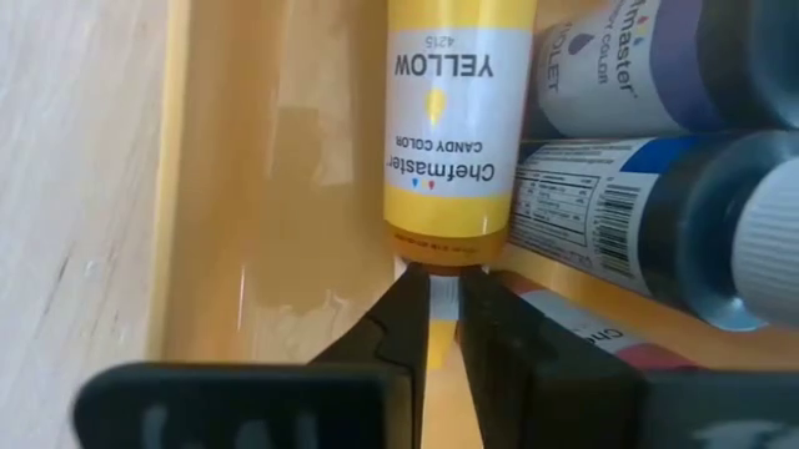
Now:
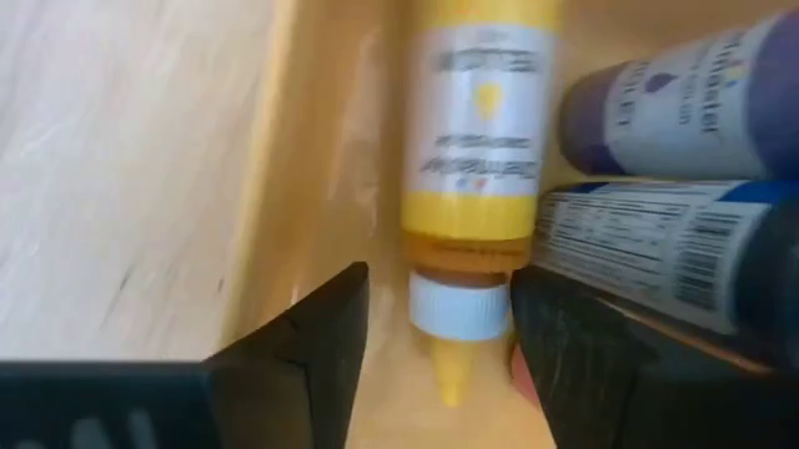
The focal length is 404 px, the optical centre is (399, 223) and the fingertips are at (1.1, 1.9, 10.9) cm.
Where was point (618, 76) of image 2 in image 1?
[548, 39]
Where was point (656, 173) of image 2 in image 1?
[584, 133]
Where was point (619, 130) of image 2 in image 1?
[550, 93]
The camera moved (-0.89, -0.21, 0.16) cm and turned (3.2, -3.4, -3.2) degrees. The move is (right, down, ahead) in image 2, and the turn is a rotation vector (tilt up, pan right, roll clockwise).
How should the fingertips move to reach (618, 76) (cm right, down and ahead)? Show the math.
Same point in image 1: (548, 39)
Lens distortion: small
With the camera's turn undone = (548, 39) rotated by (-3.2, 3.4, 3.2) degrees = (582, 71)
Shift in x = 582 - 618 = -36 px
Pixels from centre = 582 - 399 = 183 px
Depth = (focal length · move right - pixels from centre · move ahead) / shift = (404 · (-0.89) - 183 · 0.16) / (-36) = (-359.56 - 29.28) / (-36) = -388.84 / (-36) = 10.8 cm
Right of the camera = (x - centre x) · depth / focal length = (618 - 399) · 10.8 / 404 = 5.9 cm
Down from the camera = (y - centre y) · depth / focal length = (76 - 223) · 10.8 / 404 = -3.9 cm
From the fingertips = (right, down, depth) - fingertips = (5.9, -3.9, 10.8) - (1.1, 1.9, 10.9) = (4.8, -5.8, -0.1) cm
If I closed now, would that point be between the fingertips? no
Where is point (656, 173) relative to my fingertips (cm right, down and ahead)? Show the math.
Same point in image 1: (584, 133)
Lens distortion: small
With the camera's turn undone = (584, 133) rotated by (-3.2, 3.4, 3.2) degrees = (616, 165)
Shift in x = 616 - 656 = -40 px
Pixels from centre = 616 - 399 = 217 px
Depth = (focal length · move right - pixels from centre · move ahead) / shift = (404 · (-0.89) - 217 · 0.16) / (-40) = (-359.56 - 34.72) / (-40) = -394.28 / (-40) = 9.9 cm
Right of the camera = (x - centre x) · depth / focal length = (656 - 399) · 9.9 / 404 = 6.3 cm
Down from the camera = (y - centre y) · depth / focal length = (173 - 223) · 9.9 / 404 = -1.2 cm
From the fingertips = (right, down, depth) - fingertips = (6.3, -1.2, 9.9) - (1.1, 1.9, 10.9) = (5.2, -3.1, -1.0) cm
If I closed now, would that point be between the fingertips? no
